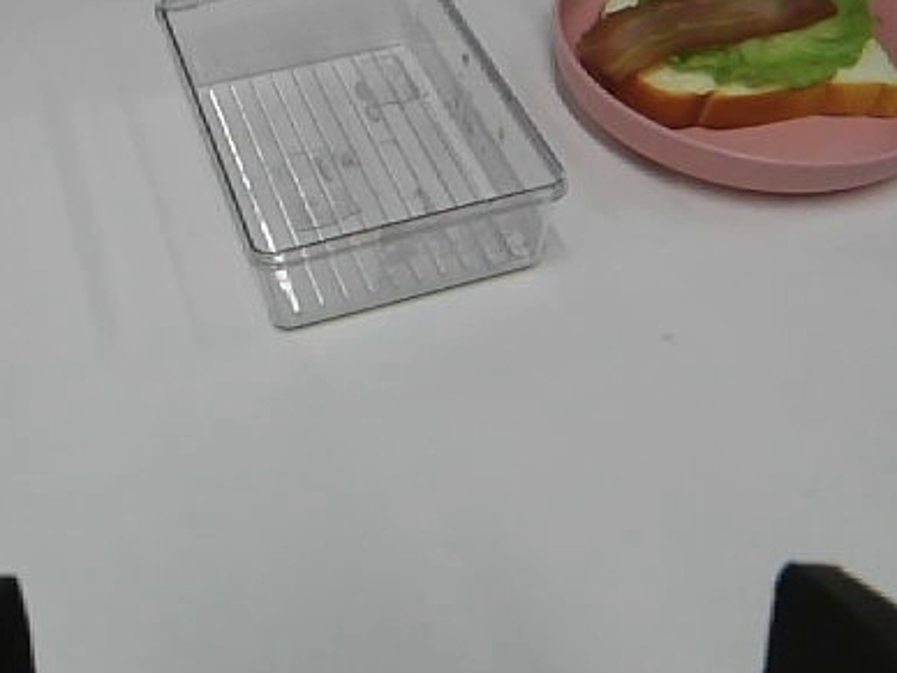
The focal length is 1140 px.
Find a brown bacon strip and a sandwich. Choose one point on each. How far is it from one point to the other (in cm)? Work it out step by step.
Brown bacon strip: pixel (634, 40), depth ≈ 55.1 cm
Sandwich: pixel (727, 40), depth ≈ 55.0 cm
Gap in the image plane ≈ 4.4 cm
Depth gap = 55.1 - 55.0 = 0.1 cm
Total distance = √(gap in the image plane² + depth gap²) = √(4.4² + 0.1²) = 4.4 cm
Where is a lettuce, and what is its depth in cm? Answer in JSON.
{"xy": [798, 58], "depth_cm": 54.6}
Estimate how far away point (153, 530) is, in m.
0.411
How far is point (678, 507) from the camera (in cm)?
41.7
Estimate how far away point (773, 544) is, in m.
0.407
